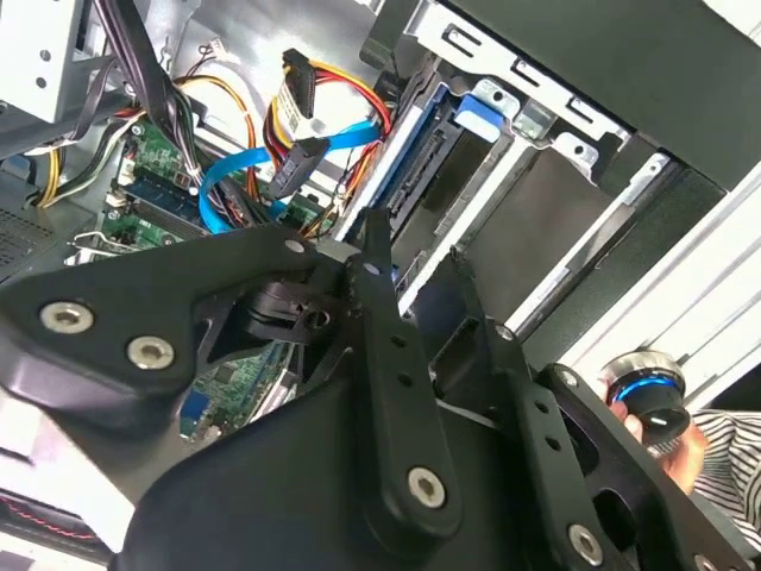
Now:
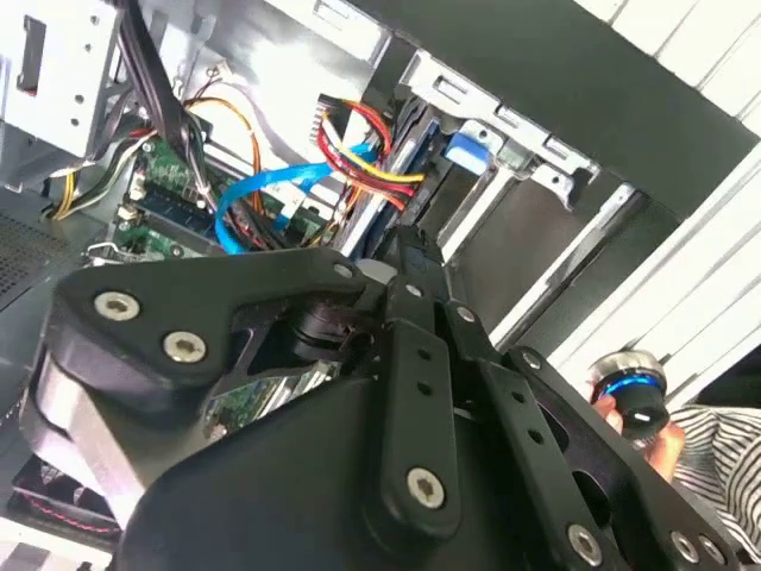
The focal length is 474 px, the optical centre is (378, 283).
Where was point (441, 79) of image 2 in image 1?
[452, 27]
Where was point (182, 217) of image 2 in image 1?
[173, 203]
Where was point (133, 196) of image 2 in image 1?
[121, 182]
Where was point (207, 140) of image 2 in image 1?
[200, 124]
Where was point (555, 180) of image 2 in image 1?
[579, 149]
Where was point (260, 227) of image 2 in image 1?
[256, 215]
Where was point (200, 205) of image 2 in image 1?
[192, 192]
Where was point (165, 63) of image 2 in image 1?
[149, 31]
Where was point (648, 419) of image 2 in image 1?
[665, 423]
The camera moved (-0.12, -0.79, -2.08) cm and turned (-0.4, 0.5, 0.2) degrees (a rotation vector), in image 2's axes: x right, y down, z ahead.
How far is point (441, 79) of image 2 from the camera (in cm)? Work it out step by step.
Same point in image 1: (452, 27)
Lens distortion: small
Without the rotation = (452, 27) rotated by (0.4, -0.5, -0.2) degrees = (447, 23)
Shift in y = 23 - 79 = -56 px
Pixels from centre = 23 - 283 = -260 px
Depth = (focal length * move down - pixels from centre * move ahead) / shift = (474 * (-0.79) - (-260) * (-2.08)) / (-56) = (-374.46 - 540.8) / (-56) = -915.26 / (-56) = 16.3 cm
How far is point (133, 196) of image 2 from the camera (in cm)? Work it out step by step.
Same point in image 1: (121, 182)
Lens distortion: small
Without the rotation = (121, 182) rotated by (0.4, -0.5, -0.2) degrees = (115, 179)
Shift in x = 115 - 133 = -18 px
Pixels from centre = 115 - 378 = -263 px
Depth = (focal length * move right - pixels from centre * move ahead) / shift = (474 * (-0.12) - (-263) * (-2.08)) / (-18) = (-56.88 - 547.04) / (-18) = -603.92 / (-18) = 33.6 cm
